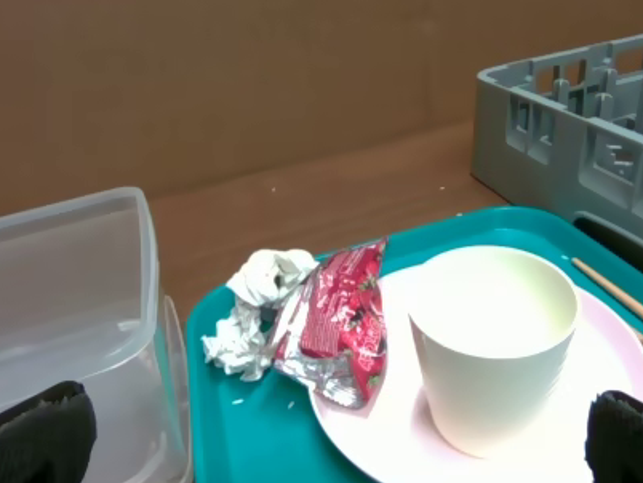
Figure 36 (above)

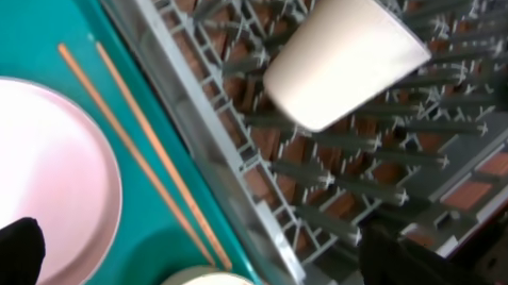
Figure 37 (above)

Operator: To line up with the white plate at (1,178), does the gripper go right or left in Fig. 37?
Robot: left
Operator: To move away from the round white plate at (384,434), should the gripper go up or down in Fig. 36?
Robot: up
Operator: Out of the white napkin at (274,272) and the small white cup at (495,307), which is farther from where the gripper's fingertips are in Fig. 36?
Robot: the white napkin
